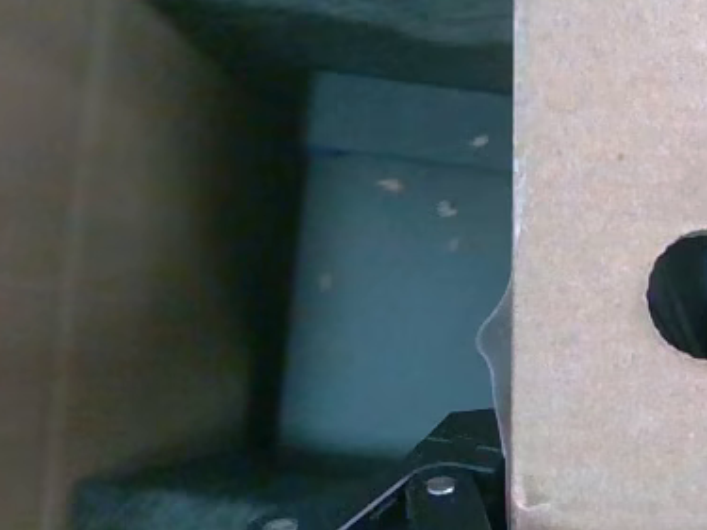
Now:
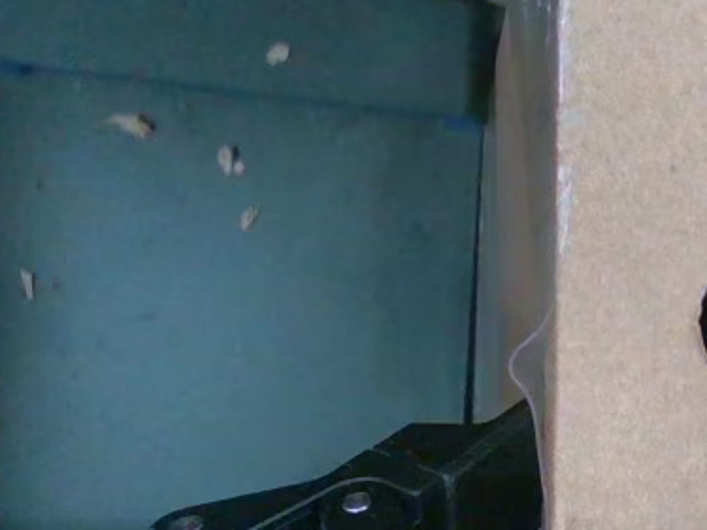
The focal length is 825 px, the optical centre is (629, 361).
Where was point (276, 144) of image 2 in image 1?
[476, 199]
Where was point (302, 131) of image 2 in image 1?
[493, 190]
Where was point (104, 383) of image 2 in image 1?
[361, 348]
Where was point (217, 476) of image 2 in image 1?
[423, 415]
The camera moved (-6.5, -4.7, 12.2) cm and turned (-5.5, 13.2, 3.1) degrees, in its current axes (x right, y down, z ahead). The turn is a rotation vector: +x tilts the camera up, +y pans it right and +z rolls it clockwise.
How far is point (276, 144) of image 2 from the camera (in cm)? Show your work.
In image 1: (476, 199)
Lens distortion: small
Corrected for the turn = (476, 199) rotated by (5.5, -13.2, -3.1) degrees = (248, 114)
Disparity in y = 114 - 144 = -30 px
Pixels from centre = 114 - 361 = -247 px
Depth = (focal length * move down - pixels from centre * move ahead) / disparity = (825 * (-4.7) - (-247) * 12.2) / (-30) = (-3877.5 - (-3013.4)) / (-30) = -864.1 / (-30) = 28.8 cm
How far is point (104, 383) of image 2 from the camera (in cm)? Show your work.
In image 1: (361, 348)
Lens distortion: small
Corrected for the turn = (361, 348) rotated by (5.5, -13.2, -3.1) degrees = (124, 284)
Disparity in y = 284 - 383 = -99 px
Pixels from centre = 284 - 361 = -77 px
Depth = (focal length * move down - pixels from centre * move ahead) / disparity = (825 * (-4.7) - (-77) * 12.2) / (-99) = (-3877.5 - (-939.4)) / (-99) = -2938.1 / (-99) = 29.7 cm
